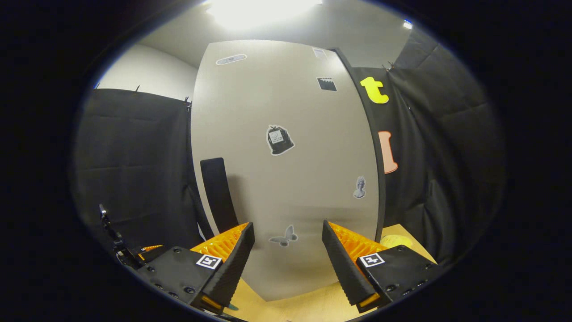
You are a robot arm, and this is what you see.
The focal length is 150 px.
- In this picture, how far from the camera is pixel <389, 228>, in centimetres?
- about 64.1 centimetres
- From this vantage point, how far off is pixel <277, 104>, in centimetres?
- about 25.0 centimetres
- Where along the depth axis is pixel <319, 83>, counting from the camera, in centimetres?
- about 25.4 centimetres
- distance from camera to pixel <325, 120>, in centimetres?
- about 25.2 centimetres
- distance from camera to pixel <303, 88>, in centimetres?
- about 25.3 centimetres
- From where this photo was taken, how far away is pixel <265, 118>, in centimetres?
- about 24.9 centimetres
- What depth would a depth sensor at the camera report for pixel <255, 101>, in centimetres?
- about 24.9 centimetres
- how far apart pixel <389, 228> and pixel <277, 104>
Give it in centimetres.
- about 97.6 centimetres
